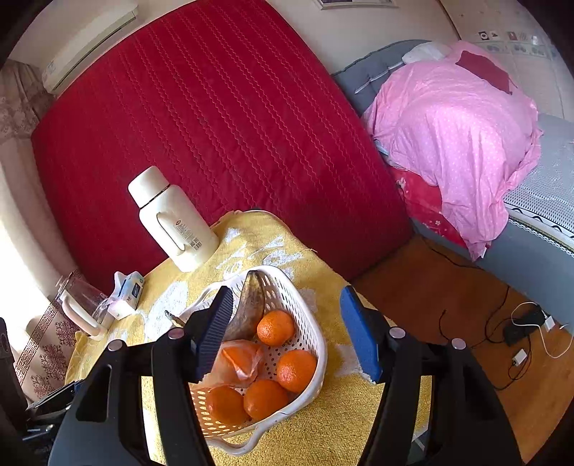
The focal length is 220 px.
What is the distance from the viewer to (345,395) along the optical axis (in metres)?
0.15

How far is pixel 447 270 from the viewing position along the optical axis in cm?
85.2

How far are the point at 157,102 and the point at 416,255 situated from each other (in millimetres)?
1556

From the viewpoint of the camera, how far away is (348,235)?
42.74 inches

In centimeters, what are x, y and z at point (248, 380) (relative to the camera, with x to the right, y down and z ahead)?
(-3.1, 12.6, 16.0)

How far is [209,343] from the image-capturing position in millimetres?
81

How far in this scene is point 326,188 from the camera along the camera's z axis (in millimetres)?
1024

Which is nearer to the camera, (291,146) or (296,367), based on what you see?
(296,367)

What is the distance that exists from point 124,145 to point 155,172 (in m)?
0.73

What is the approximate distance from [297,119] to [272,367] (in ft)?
3.34

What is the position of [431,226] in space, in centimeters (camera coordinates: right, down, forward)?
(75.3, -4.6, 95.3)

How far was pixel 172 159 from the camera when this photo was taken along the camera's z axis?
88.9cm

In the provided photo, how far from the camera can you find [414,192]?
0.98m

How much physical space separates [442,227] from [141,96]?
5.318 ft

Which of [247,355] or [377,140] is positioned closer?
[247,355]

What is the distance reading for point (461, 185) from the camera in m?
0.64

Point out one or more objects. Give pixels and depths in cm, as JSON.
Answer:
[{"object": "basket", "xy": [319, 344], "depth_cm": 12.7}, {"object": "banana", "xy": [251, 305], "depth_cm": 22.0}]

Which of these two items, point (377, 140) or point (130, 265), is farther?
point (377, 140)
